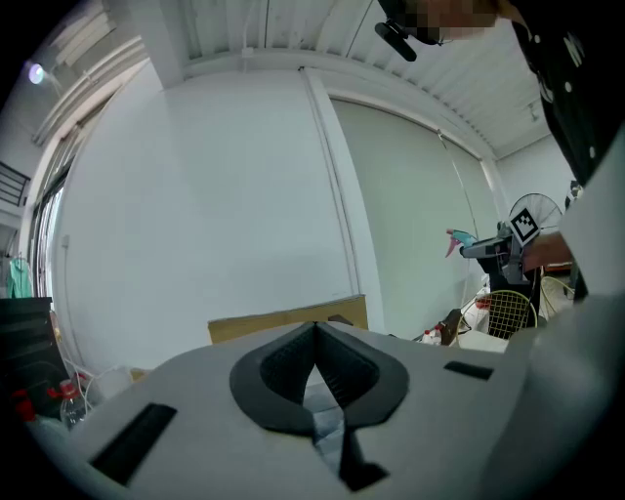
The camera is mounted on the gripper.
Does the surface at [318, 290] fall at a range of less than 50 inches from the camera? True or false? true
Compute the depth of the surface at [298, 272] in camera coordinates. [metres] approx. 0.572 metres
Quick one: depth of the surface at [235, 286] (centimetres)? approx. 51.3 centimetres
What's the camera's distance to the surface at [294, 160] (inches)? approx. 24.5 inches
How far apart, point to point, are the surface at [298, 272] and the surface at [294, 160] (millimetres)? approx. 511 millimetres
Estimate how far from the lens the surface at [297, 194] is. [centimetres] approx. 60.8 centimetres
